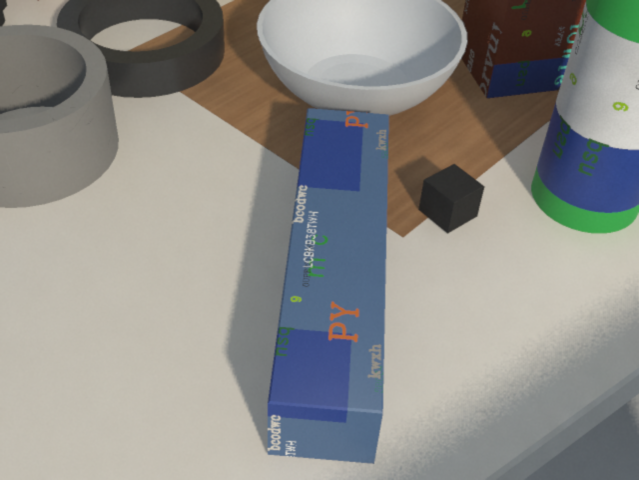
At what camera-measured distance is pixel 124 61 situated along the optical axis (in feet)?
1.575

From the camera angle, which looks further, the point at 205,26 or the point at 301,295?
the point at 205,26

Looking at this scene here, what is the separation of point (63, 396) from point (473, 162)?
0.827 feet

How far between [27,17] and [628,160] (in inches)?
15.43

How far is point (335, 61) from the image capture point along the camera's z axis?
524 millimetres

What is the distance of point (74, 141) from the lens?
16.41 inches

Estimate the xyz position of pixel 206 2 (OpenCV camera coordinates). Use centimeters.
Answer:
(-7.2, -15.1, 53.0)

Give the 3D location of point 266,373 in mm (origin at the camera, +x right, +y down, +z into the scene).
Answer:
(-23, 58, 362)

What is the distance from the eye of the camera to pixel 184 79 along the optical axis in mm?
498

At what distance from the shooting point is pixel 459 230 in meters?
0.429

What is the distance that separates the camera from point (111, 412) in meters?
0.345

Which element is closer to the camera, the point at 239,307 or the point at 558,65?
the point at 239,307

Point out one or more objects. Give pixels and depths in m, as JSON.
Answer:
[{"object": "bowl", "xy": [361, 51], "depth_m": 0.531}]

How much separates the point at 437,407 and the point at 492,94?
23.0 cm

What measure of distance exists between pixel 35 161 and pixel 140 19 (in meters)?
0.184

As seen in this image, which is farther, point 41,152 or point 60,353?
point 41,152

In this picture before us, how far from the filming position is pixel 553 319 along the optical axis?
0.390 metres

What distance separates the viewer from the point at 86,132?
1.381 ft
